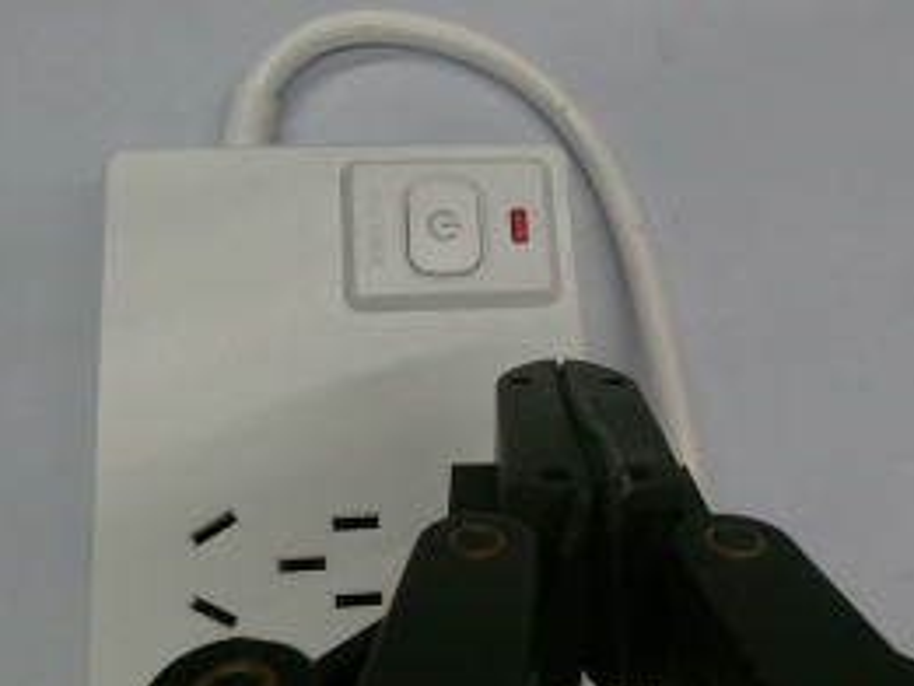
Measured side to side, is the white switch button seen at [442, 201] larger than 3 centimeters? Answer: No.
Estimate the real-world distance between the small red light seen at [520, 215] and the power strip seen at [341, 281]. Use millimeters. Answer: Roughly 35 millimeters.
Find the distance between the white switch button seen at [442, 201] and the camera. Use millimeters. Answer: Roughly 138 millimeters.
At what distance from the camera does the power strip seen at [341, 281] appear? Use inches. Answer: Roughly 5 inches.
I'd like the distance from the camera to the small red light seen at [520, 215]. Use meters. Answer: Roughly 0.14 meters.
